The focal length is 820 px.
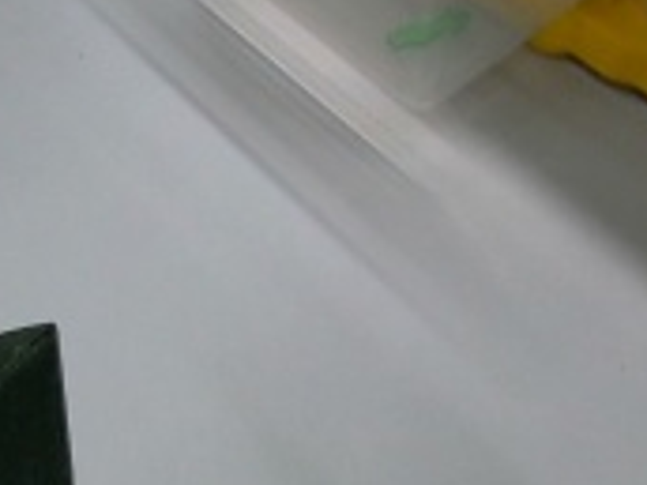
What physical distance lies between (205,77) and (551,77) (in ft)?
0.371

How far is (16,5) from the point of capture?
0.946 feet

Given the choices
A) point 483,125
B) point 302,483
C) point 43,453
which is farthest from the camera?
point 483,125

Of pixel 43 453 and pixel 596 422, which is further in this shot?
pixel 596 422

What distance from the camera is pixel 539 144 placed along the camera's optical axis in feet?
0.842

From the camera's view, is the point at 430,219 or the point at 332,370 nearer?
the point at 332,370

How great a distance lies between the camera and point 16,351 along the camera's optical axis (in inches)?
3.30

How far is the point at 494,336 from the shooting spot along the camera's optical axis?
218mm

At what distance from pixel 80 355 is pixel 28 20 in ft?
0.432

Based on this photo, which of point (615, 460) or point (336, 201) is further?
point (336, 201)

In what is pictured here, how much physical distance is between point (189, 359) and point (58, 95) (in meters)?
0.105

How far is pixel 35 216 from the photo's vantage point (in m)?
0.238

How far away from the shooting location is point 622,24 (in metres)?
0.253

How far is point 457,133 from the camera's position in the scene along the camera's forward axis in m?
0.259

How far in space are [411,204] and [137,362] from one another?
9.1 centimetres

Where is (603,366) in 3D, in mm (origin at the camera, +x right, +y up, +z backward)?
(74, -33, -213)

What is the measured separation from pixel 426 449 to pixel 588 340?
55 millimetres

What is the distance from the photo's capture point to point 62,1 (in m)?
0.290

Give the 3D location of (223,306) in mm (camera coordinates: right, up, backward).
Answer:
(-27, -18, -222)

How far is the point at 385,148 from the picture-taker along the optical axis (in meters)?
0.254

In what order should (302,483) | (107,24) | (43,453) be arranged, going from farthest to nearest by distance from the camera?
(107,24) → (302,483) → (43,453)

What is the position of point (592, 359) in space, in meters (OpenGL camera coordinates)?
(0.071, -0.031, -0.214)

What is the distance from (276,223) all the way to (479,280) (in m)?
0.060
